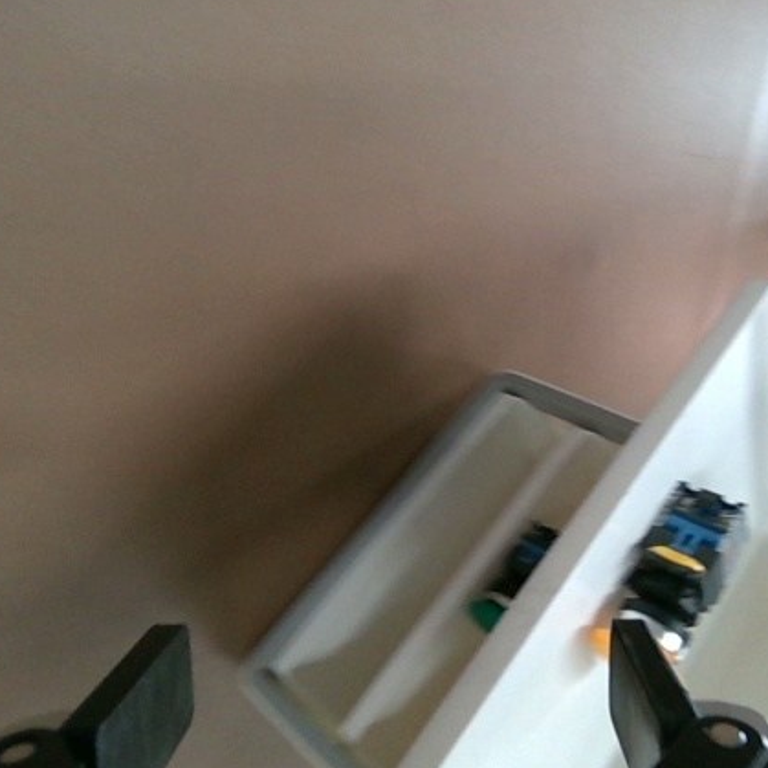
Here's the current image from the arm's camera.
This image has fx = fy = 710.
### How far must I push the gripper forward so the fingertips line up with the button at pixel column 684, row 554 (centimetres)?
Approximately 15.0 cm

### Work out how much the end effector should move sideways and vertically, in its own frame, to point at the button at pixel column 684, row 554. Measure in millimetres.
115 mm to the right; 34 mm down

